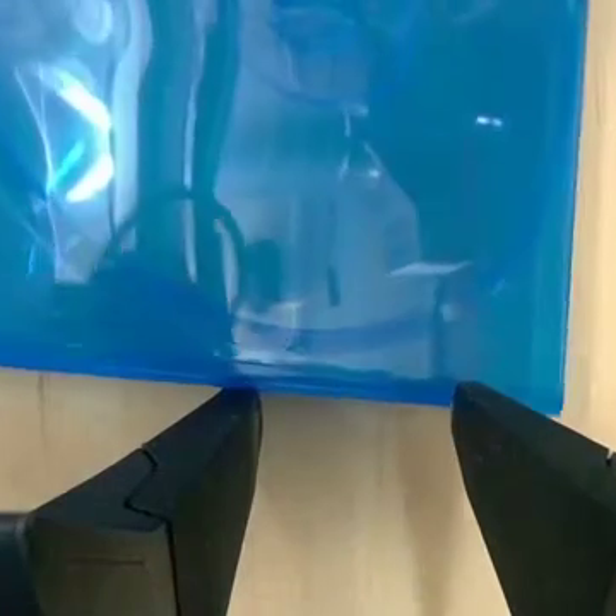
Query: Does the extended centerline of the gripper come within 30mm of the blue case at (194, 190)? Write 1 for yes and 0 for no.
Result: 0
